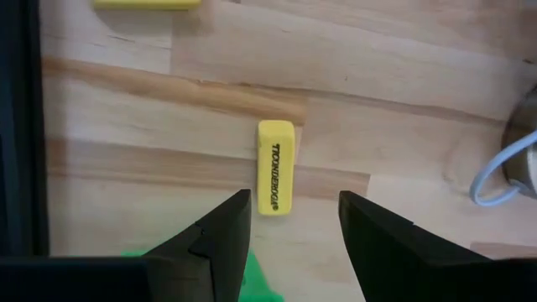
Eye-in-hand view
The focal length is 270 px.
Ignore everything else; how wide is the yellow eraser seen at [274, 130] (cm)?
2.2cm

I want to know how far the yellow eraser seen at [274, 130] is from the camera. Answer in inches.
6.5in

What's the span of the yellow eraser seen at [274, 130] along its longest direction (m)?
0.061m

